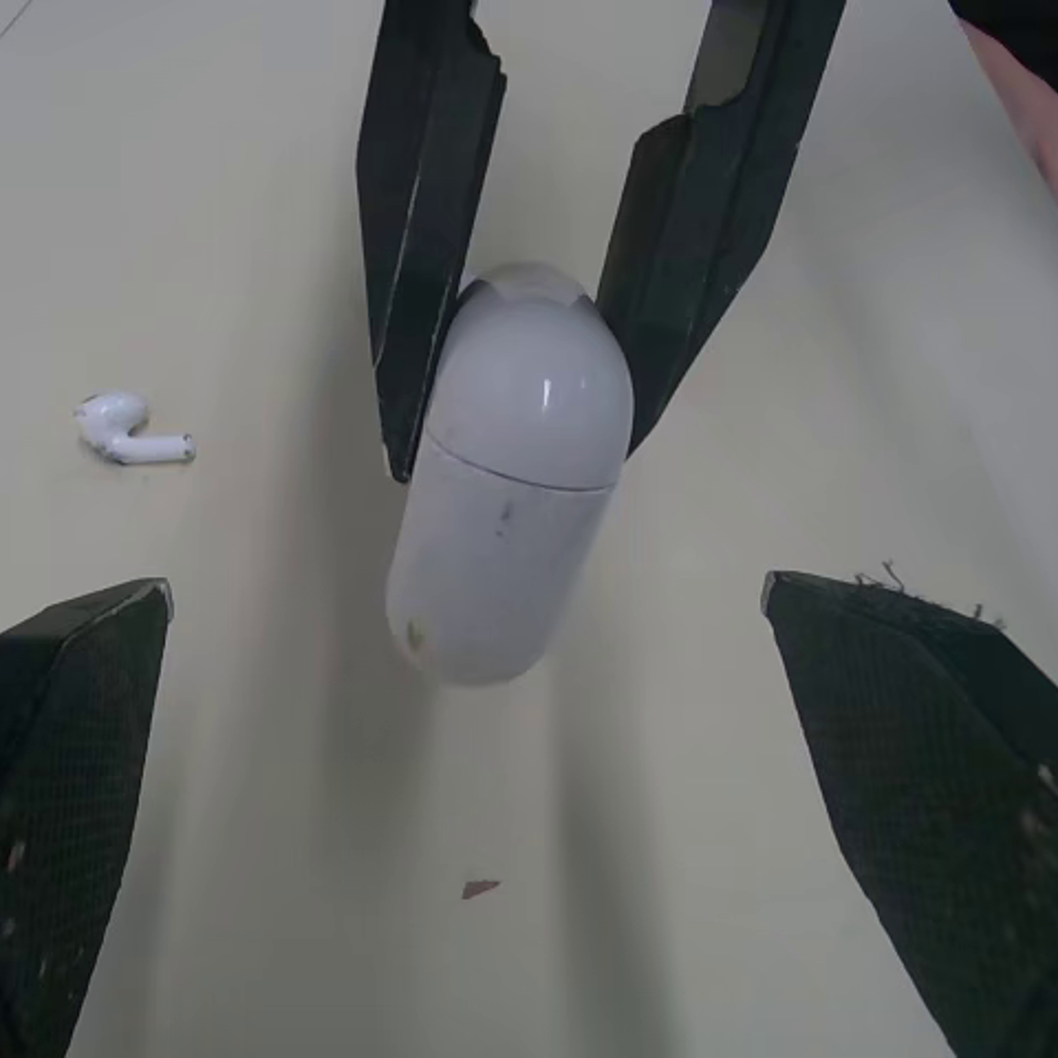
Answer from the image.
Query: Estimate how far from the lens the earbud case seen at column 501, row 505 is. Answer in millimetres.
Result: Approximately 83 mm.
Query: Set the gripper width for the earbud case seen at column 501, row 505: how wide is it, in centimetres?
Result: Approximately 2.0 cm.
